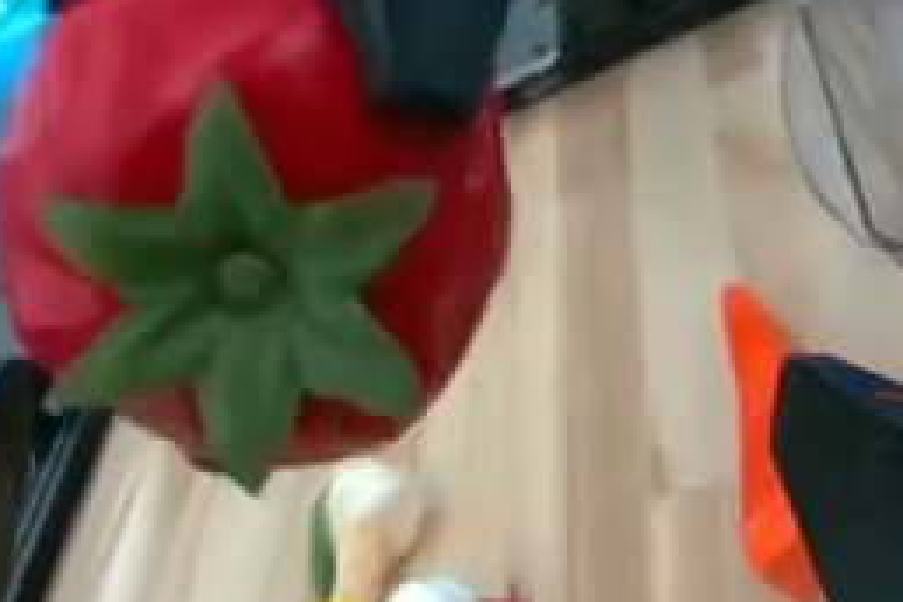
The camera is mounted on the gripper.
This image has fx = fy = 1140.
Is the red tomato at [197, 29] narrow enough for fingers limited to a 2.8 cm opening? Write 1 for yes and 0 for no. 0
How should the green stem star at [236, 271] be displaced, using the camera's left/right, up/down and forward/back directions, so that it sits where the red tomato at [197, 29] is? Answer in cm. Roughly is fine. left: 0 cm, up: 3 cm, back: 0 cm
